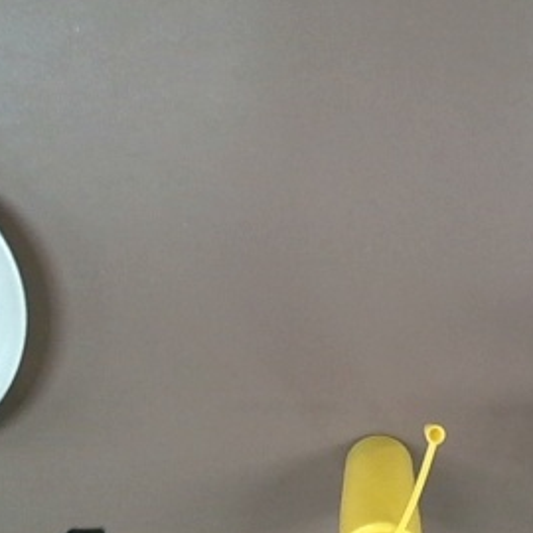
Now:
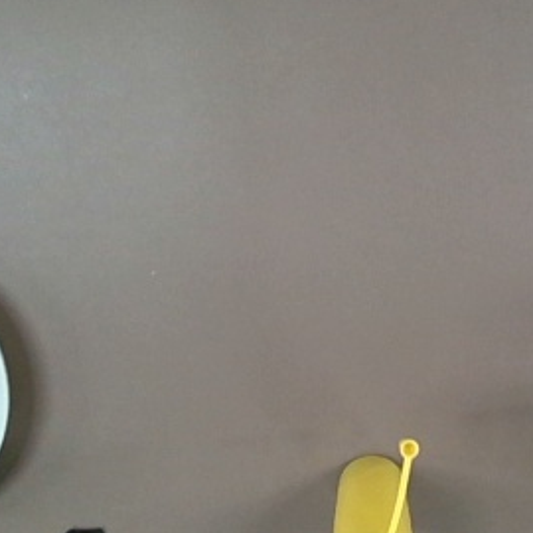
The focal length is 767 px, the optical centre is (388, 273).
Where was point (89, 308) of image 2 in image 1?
[116, 254]
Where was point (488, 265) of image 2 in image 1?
[524, 259]
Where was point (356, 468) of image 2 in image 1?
[366, 447]
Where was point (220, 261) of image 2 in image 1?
[254, 222]
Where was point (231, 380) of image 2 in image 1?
[251, 343]
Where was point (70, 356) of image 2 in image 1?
[90, 299]
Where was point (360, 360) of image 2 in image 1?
[383, 339]
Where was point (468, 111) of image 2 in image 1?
[525, 101]
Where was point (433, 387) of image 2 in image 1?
[452, 375]
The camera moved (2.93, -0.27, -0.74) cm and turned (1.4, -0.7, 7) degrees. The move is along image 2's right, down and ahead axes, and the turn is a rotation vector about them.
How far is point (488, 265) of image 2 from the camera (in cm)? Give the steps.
Same point in image 1: (524, 259)
Lens distortion: small
Without the rotation = (524, 259) rotated by (-1.4, 0.7, -7) degrees = (532, 261)
Parallax in x = 532 - 488 = 44 px
Pixels from centre = 532 - 388 = 144 px
Depth = (focal length * move right - pixels from centre * move ahead) / parallax = (767 * 2.93 - 144 * (-0.74)) / 44 = (2247.31 - (-106.56)) / 44 = 2353.87 / 44 = 53.5 cm
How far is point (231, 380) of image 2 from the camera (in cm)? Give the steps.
Same point in image 1: (251, 343)
Lens distortion: small
Without the rotation = (251, 343) rotated by (-1.4, 0.7, -7) degrees = (271, 377)
Parallax in x = 271 - 231 = 40 px
Pixels from centre = 271 - 388 = -117 px
Depth = (focal length * move right - pixels from centre * move ahead) / parallax = (767 * 2.93 - (-117) * (-0.74)) / 40 = (2247.31 - 86.58) / 40 = 2160.73 / 40 = 54.0 cm
